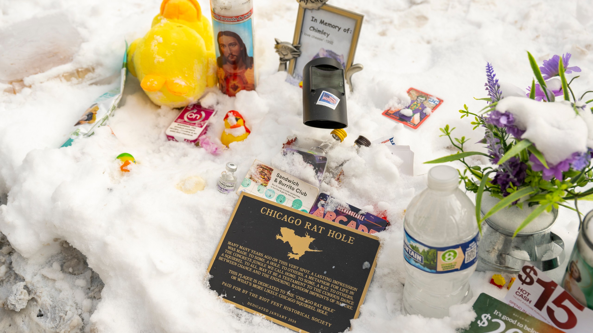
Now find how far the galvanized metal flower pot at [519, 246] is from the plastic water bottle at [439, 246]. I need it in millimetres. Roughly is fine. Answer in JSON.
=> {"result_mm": 138}
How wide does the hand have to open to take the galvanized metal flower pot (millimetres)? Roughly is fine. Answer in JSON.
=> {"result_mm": 106}
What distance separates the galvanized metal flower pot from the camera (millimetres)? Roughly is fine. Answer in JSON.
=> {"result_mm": 684}
